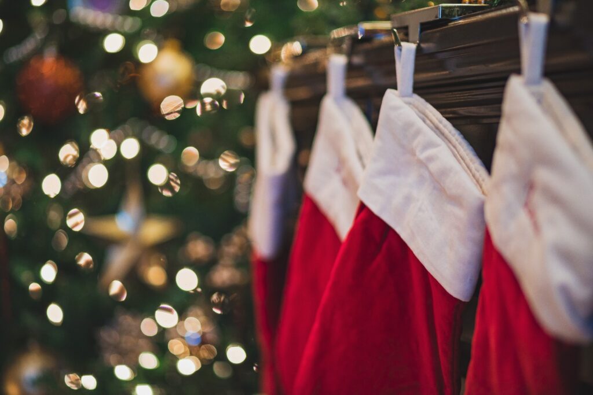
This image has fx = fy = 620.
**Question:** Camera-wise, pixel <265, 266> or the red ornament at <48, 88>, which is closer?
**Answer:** pixel <265, 266>

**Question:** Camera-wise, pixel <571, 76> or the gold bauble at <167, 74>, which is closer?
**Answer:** pixel <571, 76>

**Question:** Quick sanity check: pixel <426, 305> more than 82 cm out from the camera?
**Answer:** No.

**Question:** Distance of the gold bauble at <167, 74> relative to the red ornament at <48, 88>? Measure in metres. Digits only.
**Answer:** 0.160

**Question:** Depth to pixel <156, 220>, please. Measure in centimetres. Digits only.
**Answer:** 78.1

